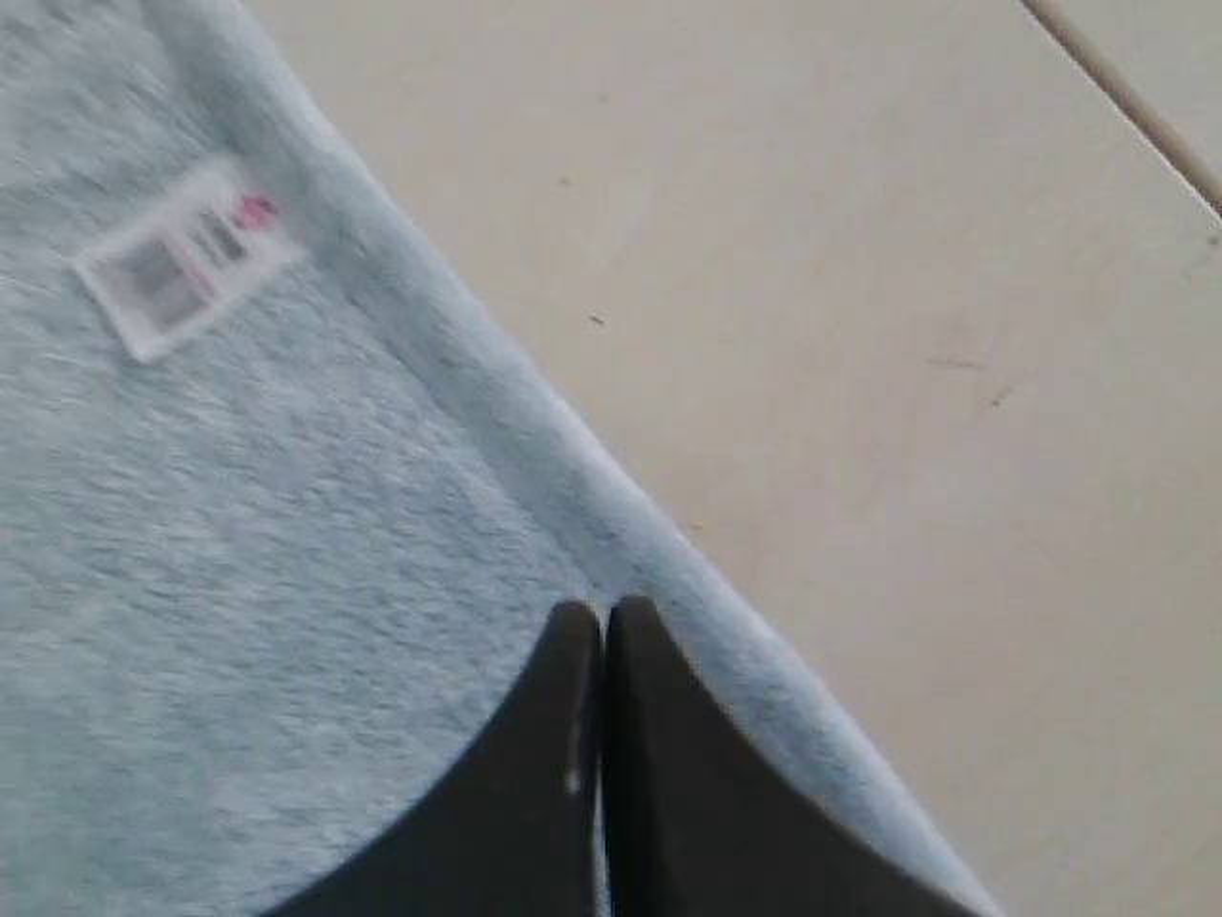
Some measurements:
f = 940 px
Please tell me how long the white label is.
Answer: 0.052 m
How far into the scene is the white label, counting from the camera?
Answer: 0.248 m
